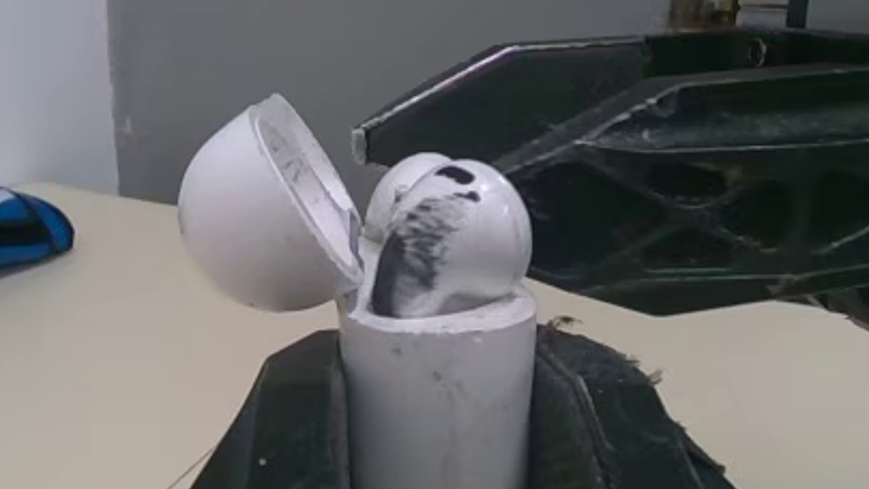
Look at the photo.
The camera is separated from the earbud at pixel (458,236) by 7.8 cm.
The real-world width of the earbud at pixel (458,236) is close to 1.4 cm.
